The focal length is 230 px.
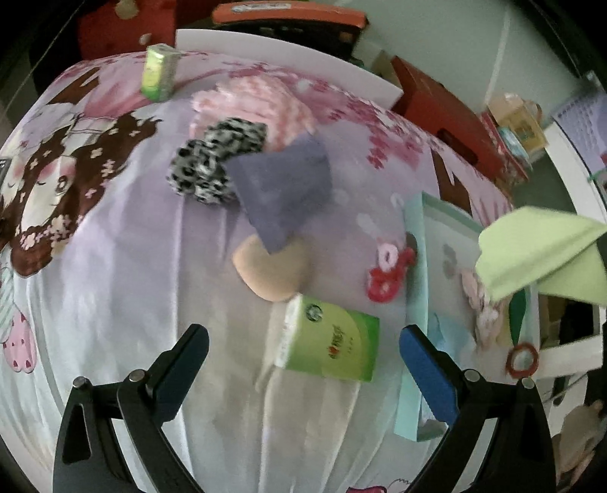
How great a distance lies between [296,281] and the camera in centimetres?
15.5

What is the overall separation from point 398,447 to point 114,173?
0.345 m

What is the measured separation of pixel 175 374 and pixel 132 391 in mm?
20

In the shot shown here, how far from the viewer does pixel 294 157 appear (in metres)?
0.139

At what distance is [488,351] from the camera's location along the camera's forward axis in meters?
0.211

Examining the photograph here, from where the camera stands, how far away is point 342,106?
26.3cm

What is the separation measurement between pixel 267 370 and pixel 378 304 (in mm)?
102

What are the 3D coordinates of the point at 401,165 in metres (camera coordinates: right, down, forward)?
(0.126, -0.121, 0.259)

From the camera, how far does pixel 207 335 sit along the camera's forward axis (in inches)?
4.05

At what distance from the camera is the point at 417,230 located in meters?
0.197

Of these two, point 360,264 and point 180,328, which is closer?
point 180,328

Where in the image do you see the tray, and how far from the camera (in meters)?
(414, 266), 0.193 meters

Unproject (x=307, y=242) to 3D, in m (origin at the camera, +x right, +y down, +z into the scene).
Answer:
(0.004, -0.014, 0.180)

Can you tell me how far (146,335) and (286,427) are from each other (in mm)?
112

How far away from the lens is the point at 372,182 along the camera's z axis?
9.00 inches

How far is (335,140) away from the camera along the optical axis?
0.763ft

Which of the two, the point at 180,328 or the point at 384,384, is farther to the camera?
the point at 384,384

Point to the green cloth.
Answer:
(539, 250)

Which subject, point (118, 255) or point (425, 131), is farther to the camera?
point (425, 131)
